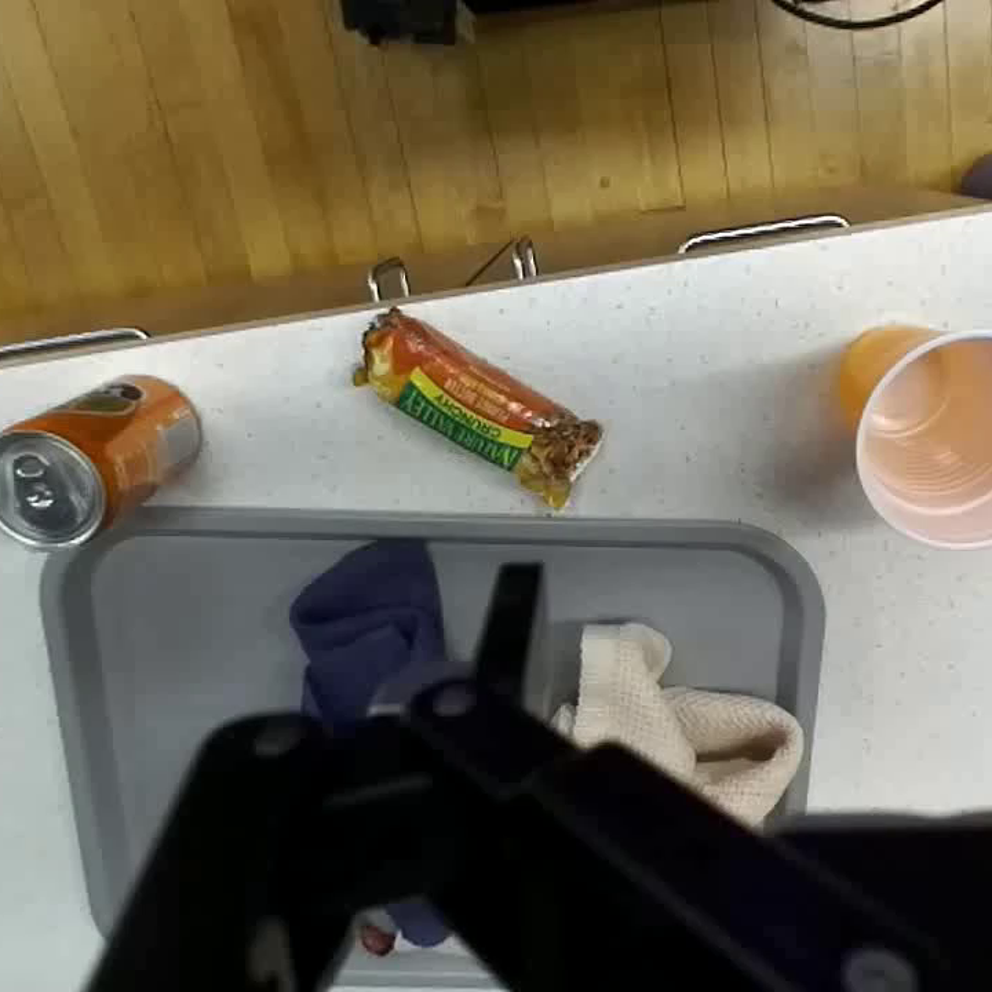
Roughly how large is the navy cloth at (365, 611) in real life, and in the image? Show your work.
Physical size ≈ 7.6 cm
Edge pixels: (357, 548), (376, 694)
Apparent size = √((376 - 357)² + (694 - 548)²) = 147 px
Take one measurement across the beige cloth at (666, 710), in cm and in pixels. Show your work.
Physical size ≈ 12.7 cm
Edge pixels: (581, 671), (795, 770)
Apparent size = √((795 - 581)² + (770 - 671)²) = 236 px
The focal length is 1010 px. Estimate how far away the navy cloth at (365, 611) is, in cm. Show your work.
Distance from the camera = focal length · physical size / apparent size = 1010 · 7.6 / 147 = 52.2 cm
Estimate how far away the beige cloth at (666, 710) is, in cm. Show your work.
Distance from the camera = focal length · physical size / apparent size = 1010 · 12.7 / 236 = 54.4 cm
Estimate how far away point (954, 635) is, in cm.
55.9
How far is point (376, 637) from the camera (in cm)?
52.2
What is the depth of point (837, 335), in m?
0.507
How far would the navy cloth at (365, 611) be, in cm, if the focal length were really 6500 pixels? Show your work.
Distance from the camera = focal length · physical size / apparent size = 6500 · 7.6 / 147 = 336.1 cm
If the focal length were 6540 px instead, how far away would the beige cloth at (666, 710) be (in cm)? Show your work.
Distance from the camera = focal length · physical size / apparent size = 6540 · 12.7 / 236 = 351.9 cm
